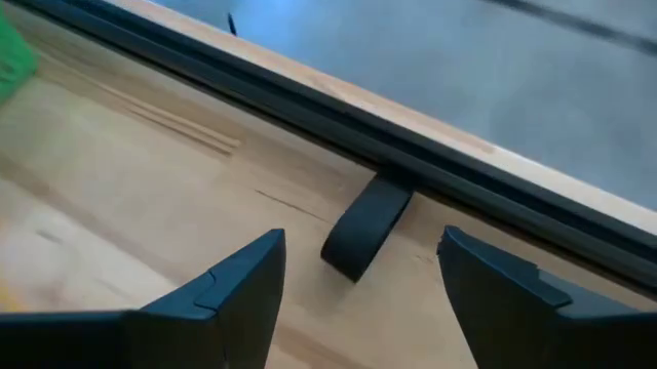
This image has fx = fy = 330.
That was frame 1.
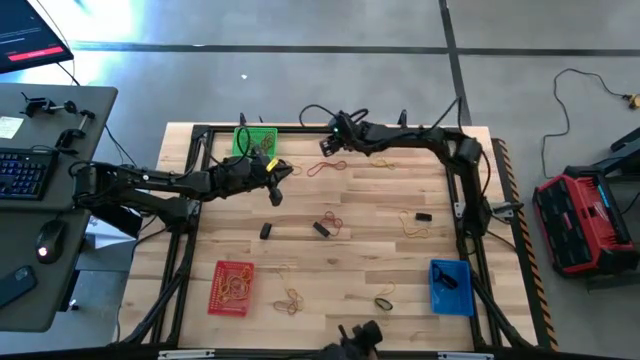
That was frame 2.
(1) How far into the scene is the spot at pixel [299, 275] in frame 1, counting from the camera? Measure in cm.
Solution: About 15.8 cm from the camera.
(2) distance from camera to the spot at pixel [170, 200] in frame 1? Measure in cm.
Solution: The spot at pixel [170, 200] in frame 1 sits about 17.3 cm away.
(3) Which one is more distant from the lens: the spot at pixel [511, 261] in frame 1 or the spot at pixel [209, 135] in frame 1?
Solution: The spot at pixel [209, 135] in frame 1 sits farther back.
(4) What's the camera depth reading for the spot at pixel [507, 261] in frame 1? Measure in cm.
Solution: The spot at pixel [507, 261] in frame 1 sits about 7.8 cm away.
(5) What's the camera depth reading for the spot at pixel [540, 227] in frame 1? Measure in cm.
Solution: Roughly 15.0 cm from the viewpoint.
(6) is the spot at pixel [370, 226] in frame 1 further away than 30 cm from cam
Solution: No.
